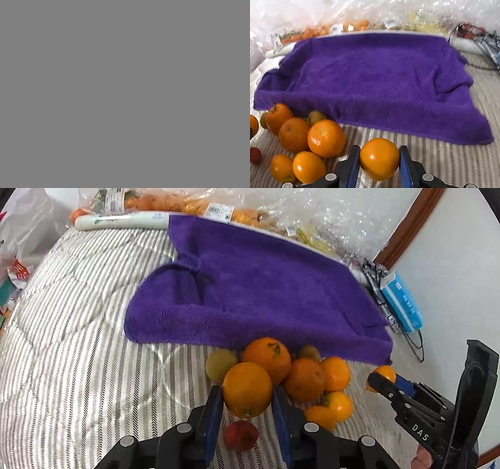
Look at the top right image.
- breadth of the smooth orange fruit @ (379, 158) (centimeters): 3
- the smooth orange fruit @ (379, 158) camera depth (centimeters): 10
